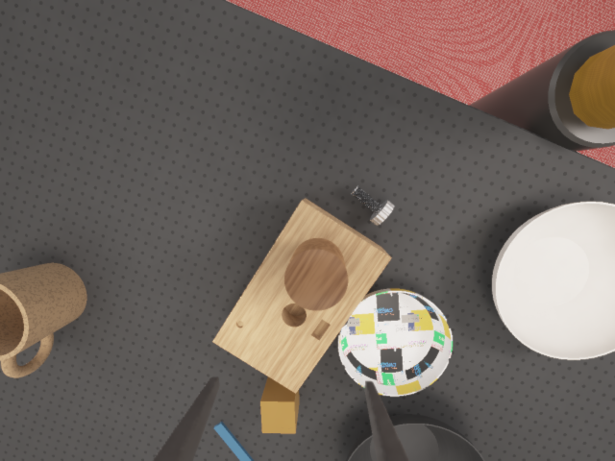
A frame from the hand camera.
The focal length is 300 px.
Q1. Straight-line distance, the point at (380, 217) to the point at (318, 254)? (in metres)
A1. 0.088

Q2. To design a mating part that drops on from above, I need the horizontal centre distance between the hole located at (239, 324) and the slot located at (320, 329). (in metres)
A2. 0.070

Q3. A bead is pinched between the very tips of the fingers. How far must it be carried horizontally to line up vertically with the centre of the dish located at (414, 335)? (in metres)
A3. 0.096

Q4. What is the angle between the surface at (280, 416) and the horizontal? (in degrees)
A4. 0

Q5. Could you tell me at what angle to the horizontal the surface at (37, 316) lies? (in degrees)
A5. 88

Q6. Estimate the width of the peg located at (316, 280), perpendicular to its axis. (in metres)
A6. 0.043

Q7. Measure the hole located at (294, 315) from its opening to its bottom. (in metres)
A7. 0.023

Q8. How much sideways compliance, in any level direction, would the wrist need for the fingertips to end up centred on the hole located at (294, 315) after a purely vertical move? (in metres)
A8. 0.022

